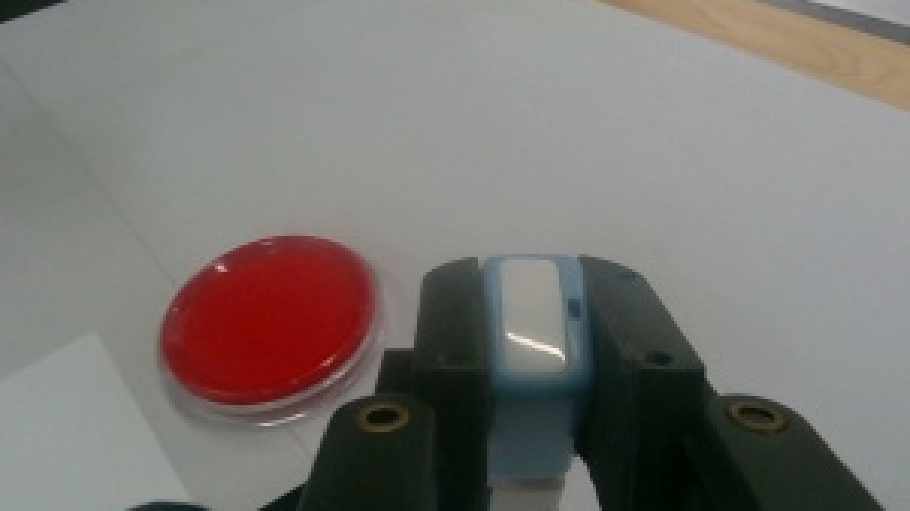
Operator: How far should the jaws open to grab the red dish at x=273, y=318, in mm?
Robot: 76 mm
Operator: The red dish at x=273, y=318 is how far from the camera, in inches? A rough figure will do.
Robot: 9 in
